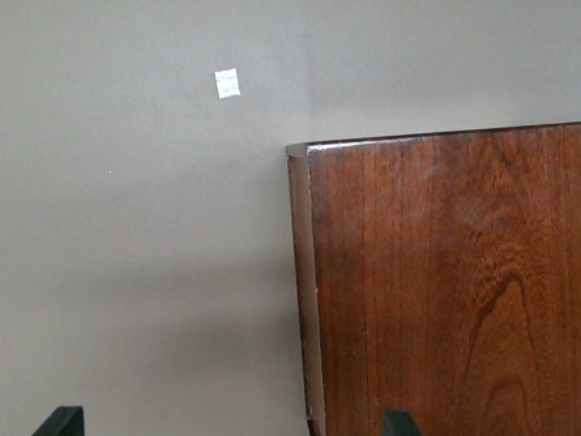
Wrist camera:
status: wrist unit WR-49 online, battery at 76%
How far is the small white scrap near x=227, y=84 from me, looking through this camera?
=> 568mm
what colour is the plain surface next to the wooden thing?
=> it's a greyish beige.
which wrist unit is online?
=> the wrist unit online is WR-49.
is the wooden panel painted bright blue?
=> no, it's reddish-brown wood
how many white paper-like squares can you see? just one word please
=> one
